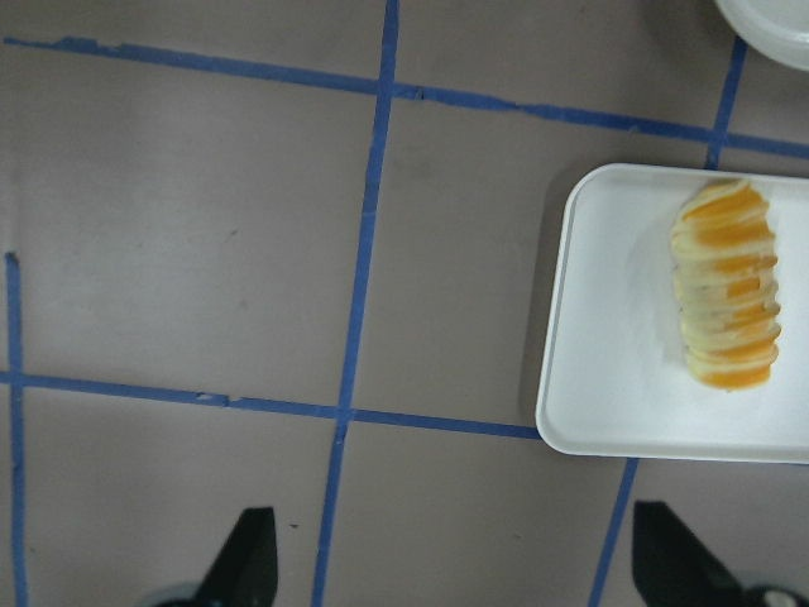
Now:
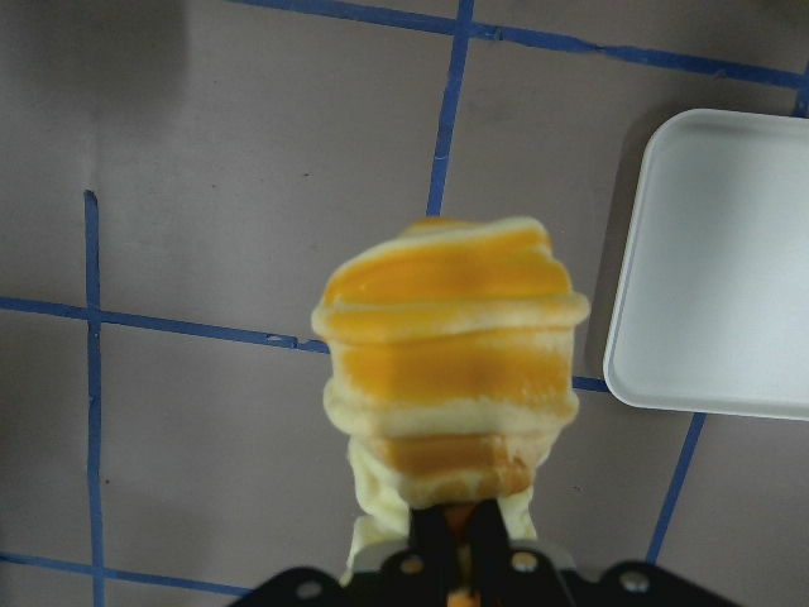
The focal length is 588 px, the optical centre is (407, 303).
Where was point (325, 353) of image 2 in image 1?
[258, 410]
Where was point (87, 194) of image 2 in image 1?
[8, 256]
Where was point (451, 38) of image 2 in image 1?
[375, 98]
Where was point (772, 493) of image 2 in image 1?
[711, 533]
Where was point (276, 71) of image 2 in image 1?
[200, 131]
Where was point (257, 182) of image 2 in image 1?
[183, 241]
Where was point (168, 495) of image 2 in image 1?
[99, 562]
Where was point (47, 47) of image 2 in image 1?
out of view
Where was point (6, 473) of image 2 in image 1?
out of view
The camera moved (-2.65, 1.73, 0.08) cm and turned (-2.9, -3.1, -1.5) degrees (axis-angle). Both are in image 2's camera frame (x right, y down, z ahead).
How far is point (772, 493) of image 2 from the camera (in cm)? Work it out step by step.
Match in image 1: (711, 533)
Lens distortion: small
Without the rotation = (711, 533) rotated by (2.9, 3.1, 1.5) degrees = (740, 514)
Disparity in x = 740 - 772 = -32 px
Pixels from centre = 740 - 407 = 333 px
Depth = (focal length * move right - pixels from centre * move ahead) / disparity = (588 * (-2.65) - 333 * 0.08) / (-32) = (-1558.2 - 26.64) / (-32) = -1584.84 / (-32) = 49.5 cm
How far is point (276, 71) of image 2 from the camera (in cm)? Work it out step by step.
Match in image 1: (200, 131)
Lens distortion: small
Without the rotation = (200, 131) rotated by (2.9, 3.1, 1.5) degrees = (237, 96)
Disparity in x = 237 - 276 = -39 px
Pixels from centre = 237 - 407 = -170 px
Depth = (focal length * move right - pixels from centre * move ahead) / disparity = (588 * (-2.65) - (-170) * 0.08) / (-39) = (-1558.2 - (-13.6)) / (-39) = -1544.6 / (-39) = 39.6 cm
